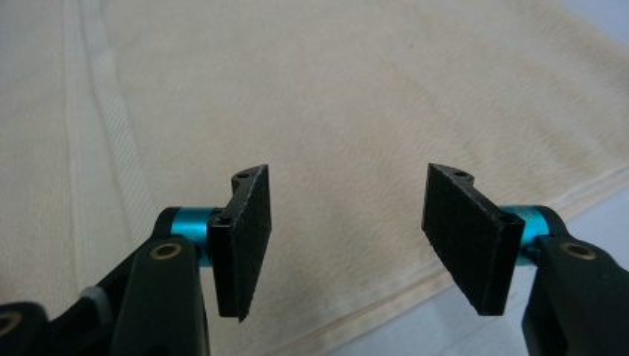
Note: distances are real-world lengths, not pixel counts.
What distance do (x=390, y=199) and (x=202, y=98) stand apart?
0.420 feet

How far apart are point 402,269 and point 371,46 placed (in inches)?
6.34

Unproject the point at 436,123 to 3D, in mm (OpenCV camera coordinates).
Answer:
(78, -34, 201)

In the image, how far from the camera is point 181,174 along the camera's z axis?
0.168 m

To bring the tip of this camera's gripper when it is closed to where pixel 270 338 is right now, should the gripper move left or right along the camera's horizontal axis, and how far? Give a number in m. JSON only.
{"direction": "left", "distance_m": 0.026}

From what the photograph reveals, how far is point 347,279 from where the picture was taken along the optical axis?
0.147m

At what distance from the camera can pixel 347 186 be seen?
0.173 meters

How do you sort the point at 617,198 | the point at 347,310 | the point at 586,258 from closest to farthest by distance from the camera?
the point at 586,258 → the point at 347,310 → the point at 617,198

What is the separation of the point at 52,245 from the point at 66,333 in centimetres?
11.4

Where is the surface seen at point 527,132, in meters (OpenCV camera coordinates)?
(0.136, -0.029, 0.204)

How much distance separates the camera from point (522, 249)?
7.4 centimetres

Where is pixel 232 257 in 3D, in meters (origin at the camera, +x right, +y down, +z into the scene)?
(-0.018, 0.017, 0.070)

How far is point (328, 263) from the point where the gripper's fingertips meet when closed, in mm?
49

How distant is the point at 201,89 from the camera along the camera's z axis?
20.2 centimetres

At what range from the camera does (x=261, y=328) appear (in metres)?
0.131

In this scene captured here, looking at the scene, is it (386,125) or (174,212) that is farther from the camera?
(386,125)

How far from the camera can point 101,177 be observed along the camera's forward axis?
0.165m

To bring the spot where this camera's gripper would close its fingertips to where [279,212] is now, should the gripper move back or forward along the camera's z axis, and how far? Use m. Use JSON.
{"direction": "forward", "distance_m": 0.047}

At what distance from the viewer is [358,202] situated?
16.8cm

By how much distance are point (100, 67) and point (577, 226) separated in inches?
11.82

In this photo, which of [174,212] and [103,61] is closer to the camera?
[174,212]

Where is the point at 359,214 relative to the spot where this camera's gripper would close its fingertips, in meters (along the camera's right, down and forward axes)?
(0.015, 0.010, 0.053)

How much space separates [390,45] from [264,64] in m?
0.094

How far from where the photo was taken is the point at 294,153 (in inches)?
7.06

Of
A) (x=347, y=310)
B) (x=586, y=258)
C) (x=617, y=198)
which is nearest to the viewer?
(x=586, y=258)

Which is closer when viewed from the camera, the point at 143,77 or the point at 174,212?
the point at 174,212

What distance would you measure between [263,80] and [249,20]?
69 millimetres
